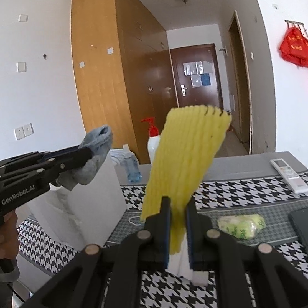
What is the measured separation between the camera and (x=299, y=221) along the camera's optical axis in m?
0.21

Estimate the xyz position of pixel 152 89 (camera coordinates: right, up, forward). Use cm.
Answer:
(-3.6, 86.6, 217.4)

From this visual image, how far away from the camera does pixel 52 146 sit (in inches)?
51.27

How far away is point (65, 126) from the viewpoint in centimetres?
145.8

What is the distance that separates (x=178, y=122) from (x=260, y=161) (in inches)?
19.44

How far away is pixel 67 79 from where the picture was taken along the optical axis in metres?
1.44

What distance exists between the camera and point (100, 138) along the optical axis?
6.80 inches

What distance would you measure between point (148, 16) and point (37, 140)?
2.38m

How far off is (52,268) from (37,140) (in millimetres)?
1207

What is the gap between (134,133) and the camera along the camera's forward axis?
159.2 cm

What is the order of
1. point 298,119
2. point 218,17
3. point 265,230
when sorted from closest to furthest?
point 265,230, point 298,119, point 218,17

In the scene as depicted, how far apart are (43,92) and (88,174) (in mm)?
1463

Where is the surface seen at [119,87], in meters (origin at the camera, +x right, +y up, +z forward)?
(-0.328, 0.602, 1.458)

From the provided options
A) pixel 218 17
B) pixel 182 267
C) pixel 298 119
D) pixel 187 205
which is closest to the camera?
pixel 187 205

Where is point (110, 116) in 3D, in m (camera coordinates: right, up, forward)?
(-0.426, 0.360, 1.591)

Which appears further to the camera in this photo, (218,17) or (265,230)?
(218,17)

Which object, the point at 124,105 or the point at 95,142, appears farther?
the point at 124,105

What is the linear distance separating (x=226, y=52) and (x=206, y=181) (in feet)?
10.88

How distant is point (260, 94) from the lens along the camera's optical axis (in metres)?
1.35

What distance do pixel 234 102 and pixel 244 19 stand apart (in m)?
1.90

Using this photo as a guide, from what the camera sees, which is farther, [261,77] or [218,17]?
[218,17]

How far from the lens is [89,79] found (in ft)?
4.93

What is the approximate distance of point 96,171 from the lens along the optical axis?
0.593 feet
